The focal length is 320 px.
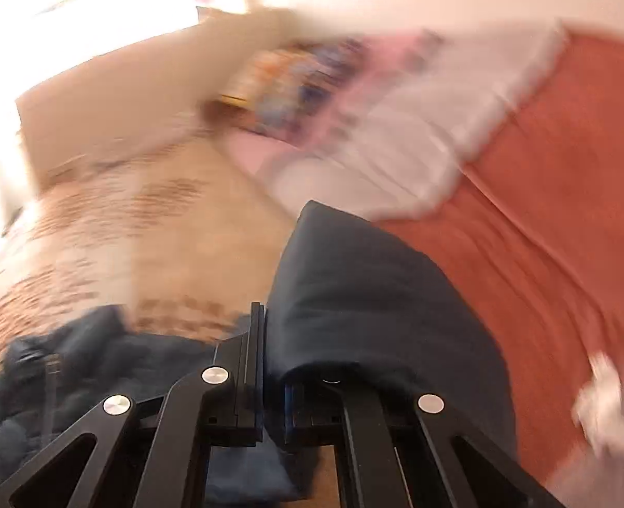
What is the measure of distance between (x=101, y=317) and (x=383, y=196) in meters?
0.460

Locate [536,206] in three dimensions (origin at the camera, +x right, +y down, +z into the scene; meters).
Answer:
(0.283, -0.053, 0.325)

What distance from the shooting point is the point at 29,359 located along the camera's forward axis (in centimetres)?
31.9

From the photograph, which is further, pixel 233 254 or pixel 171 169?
pixel 171 169

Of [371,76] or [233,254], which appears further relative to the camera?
[371,76]

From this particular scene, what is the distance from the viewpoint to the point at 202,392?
0.070 metres

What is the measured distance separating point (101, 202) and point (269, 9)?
155.4cm

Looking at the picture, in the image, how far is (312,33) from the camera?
143.6 centimetres

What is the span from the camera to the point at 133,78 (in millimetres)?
1364

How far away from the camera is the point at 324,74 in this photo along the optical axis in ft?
2.667

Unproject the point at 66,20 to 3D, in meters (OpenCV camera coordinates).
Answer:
(-2.380, -2.348, 1.835)

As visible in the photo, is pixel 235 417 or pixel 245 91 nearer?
pixel 235 417

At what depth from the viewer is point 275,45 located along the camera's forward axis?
1.652 metres

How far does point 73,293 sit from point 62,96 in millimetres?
1486

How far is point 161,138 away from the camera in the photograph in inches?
53.21

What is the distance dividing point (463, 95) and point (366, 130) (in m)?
0.217

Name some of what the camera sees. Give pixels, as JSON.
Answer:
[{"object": "sleeve", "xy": [365, 300]}]

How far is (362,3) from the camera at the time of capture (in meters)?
0.959
